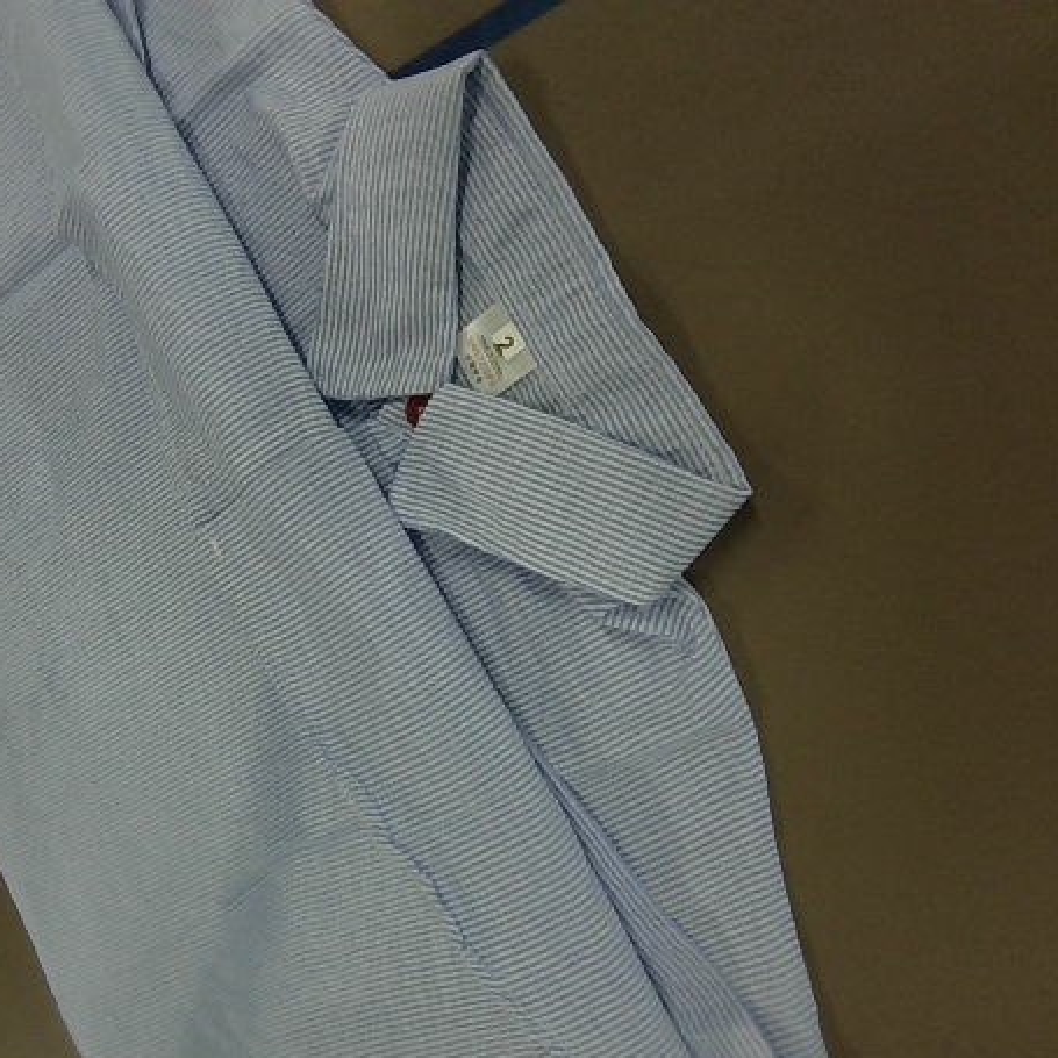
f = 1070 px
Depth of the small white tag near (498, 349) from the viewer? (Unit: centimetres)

Depth: 34.4 cm.

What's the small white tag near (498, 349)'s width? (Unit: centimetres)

Approximately 2.2 cm.

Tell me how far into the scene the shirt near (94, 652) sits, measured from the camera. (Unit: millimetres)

It's roughly 437 mm from the lens.

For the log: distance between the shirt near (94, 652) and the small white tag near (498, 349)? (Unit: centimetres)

I get 21.0 cm.

